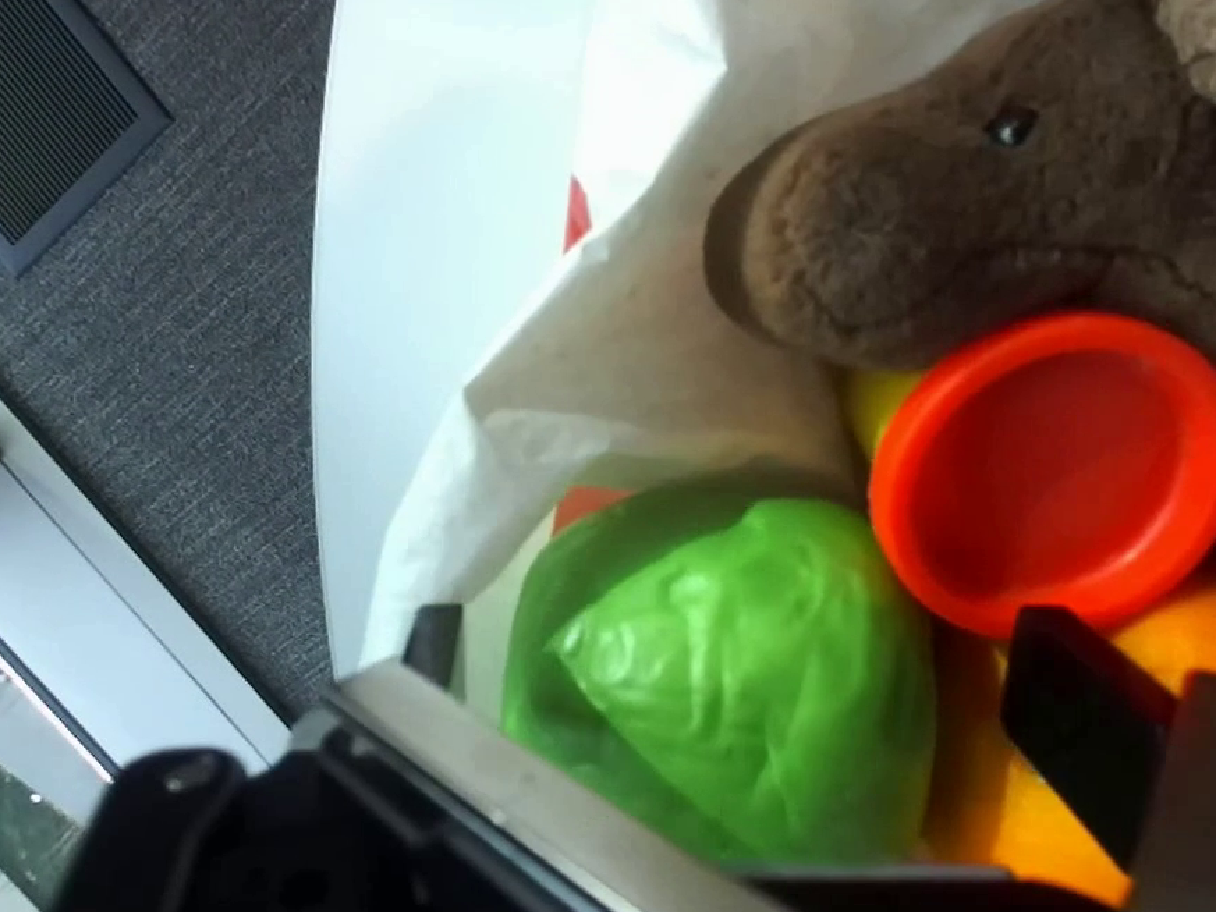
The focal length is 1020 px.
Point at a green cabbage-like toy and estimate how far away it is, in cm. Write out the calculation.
Location: (718, 671)
Endpoints: (511, 644), (935, 703)
Size in pixels = √((935 - 511)² + (703 - 644)²) = 428 px
Physical size ≈ 6.8 cm
Distance = focal length × physical size / size in pixels = 1020 × 6.8 / 428 = 16.2 cm
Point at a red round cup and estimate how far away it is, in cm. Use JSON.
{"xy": [1059, 456], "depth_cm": 15.0}
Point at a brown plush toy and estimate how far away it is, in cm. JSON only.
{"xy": [1151, 163], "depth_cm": 13.2}
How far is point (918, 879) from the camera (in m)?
0.093
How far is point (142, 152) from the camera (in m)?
0.974
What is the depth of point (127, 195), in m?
0.991
